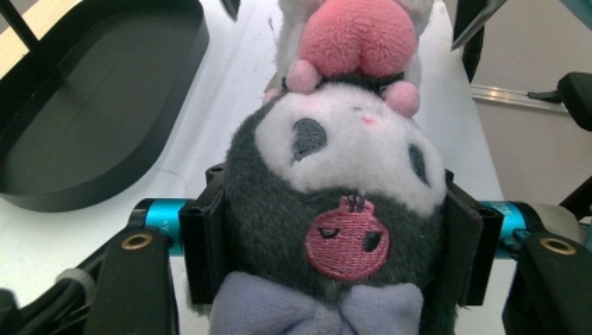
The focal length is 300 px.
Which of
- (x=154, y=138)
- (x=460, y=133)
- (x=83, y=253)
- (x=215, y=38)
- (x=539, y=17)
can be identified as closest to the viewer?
(x=83, y=253)

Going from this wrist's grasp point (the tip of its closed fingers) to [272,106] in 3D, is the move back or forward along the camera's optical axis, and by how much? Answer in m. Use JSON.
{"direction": "back", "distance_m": 0.045}

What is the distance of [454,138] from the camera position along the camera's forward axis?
0.946 feet

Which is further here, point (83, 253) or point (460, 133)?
point (460, 133)

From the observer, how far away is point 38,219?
9.33 inches

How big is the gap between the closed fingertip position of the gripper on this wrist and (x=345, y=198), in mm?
56

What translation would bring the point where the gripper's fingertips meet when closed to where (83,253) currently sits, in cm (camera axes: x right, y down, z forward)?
(-16.8, 5.7, 11.0)

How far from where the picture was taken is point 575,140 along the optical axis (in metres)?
1.093

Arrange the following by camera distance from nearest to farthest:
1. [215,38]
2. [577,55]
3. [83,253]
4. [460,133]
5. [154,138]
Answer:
[83,253], [154,138], [460,133], [215,38], [577,55]

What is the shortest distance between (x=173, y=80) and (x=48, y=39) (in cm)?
15.4

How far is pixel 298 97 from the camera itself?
69 mm

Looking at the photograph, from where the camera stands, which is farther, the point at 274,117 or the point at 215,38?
the point at 215,38

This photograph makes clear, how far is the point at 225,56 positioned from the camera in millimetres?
348

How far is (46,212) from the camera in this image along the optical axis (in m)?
0.240

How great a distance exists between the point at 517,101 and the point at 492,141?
0.250m

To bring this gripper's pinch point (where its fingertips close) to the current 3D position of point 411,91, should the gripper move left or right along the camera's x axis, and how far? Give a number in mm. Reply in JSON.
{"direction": "right", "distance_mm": 16}

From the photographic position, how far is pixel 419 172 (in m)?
0.063

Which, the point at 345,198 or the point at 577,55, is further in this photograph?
the point at 577,55

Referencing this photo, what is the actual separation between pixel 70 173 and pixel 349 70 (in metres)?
0.280

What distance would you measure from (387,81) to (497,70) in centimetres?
152.8

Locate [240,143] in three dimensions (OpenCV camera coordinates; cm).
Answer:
(-1.2, -0.5, 6.7)

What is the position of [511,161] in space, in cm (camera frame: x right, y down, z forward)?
(74.9, -2.1, 104.6)

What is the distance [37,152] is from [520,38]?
5.951 feet

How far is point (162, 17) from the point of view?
0.382 m

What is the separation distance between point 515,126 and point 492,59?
1.251 ft

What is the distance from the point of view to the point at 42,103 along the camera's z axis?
0.981 ft

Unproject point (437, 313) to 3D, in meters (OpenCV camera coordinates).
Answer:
(0.034, 0.035, 0.072)
